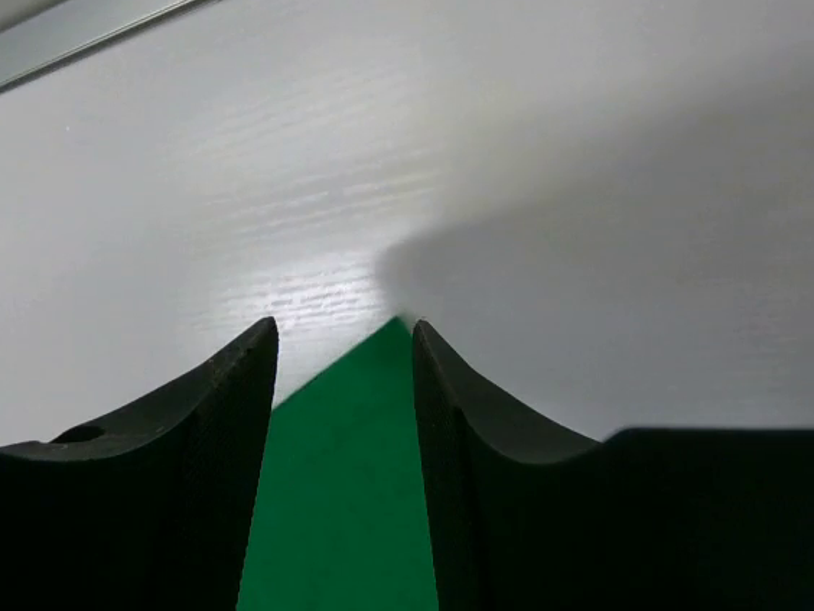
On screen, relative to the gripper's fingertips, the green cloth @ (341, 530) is lower.
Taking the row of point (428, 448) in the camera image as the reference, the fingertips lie above it.
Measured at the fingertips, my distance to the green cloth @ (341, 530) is 10 cm.
